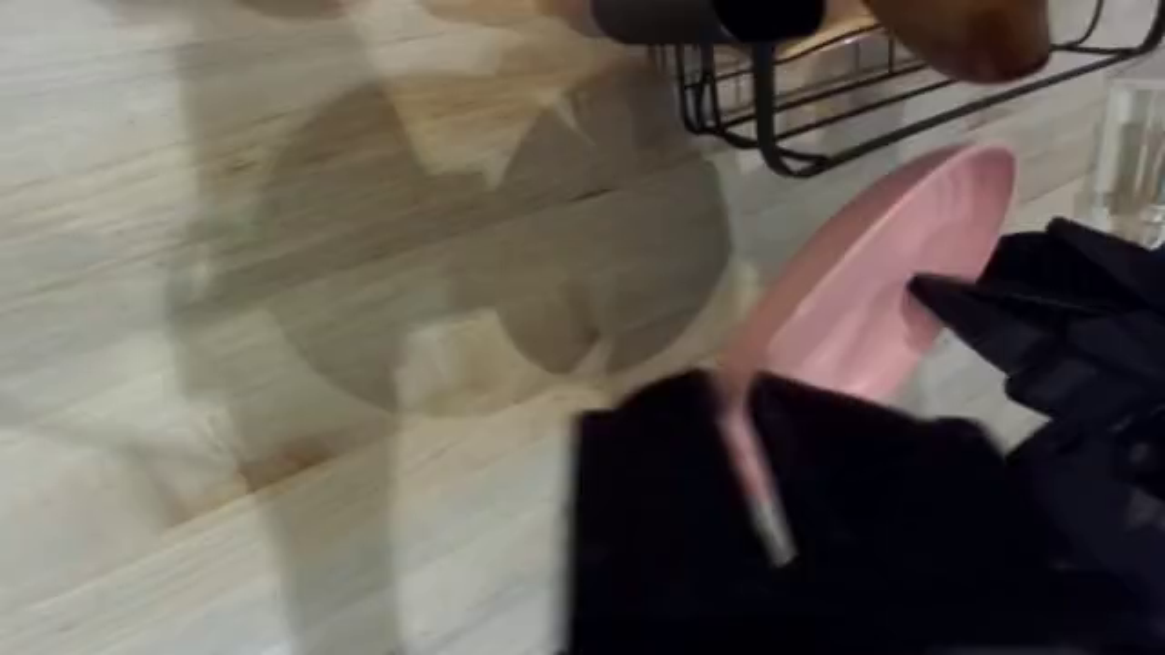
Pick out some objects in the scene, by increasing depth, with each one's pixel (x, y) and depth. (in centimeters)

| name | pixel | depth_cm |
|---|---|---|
| brown rounded object | [967, 40] | 14.0 |
| black wire rack | [752, 95] | 40.3 |

